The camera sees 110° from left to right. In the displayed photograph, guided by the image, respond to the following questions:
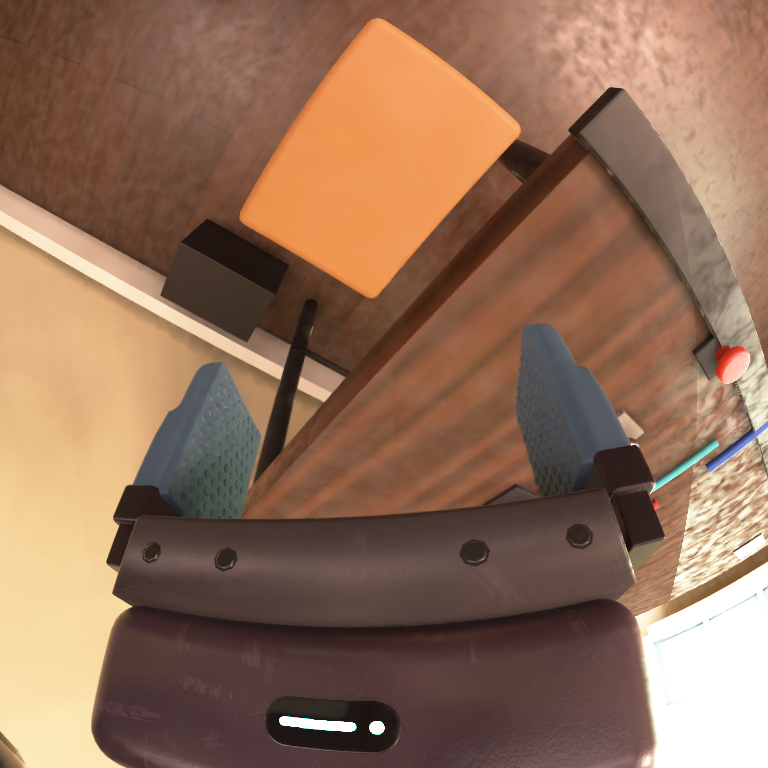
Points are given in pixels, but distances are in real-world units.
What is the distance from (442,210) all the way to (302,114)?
9.2cm

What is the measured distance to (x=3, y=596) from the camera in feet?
1.386

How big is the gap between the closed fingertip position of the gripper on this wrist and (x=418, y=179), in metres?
0.128

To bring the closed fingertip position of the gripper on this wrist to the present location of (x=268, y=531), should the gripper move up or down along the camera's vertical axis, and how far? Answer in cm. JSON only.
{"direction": "down", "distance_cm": 2.6}

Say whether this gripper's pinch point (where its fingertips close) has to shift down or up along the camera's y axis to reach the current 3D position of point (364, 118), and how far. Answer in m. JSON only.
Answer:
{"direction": "up", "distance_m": 0.135}

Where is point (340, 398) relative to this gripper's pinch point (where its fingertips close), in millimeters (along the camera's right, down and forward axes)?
(-41, 13, 268)

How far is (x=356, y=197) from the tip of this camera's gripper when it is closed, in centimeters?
12.4

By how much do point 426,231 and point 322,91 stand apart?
9.7cm

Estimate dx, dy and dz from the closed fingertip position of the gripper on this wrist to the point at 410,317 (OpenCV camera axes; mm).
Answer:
(26, -59, 213)

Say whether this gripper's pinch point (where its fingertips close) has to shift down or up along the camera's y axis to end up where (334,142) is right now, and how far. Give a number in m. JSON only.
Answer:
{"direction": "up", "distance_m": 0.126}

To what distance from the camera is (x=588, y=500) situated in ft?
0.200

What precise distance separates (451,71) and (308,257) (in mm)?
133

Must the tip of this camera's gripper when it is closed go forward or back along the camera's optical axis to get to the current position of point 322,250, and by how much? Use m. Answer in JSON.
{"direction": "forward", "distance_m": 0.090}

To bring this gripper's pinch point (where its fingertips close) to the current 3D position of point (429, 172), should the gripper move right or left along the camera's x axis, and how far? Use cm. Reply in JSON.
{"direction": "right", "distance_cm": 2.7}

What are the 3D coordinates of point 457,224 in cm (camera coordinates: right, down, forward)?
(19.8, -43.0, 100.5)

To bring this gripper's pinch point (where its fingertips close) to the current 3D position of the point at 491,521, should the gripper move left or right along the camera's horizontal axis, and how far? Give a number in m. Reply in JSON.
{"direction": "right", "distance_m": 0.021}

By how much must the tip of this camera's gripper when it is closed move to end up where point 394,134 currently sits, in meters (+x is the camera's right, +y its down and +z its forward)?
(0.008, -0.129, 0.045)

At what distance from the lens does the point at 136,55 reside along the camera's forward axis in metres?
0.636

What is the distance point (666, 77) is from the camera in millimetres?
652

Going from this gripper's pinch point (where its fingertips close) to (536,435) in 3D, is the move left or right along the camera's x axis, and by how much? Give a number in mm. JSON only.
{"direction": "right", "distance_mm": 47}
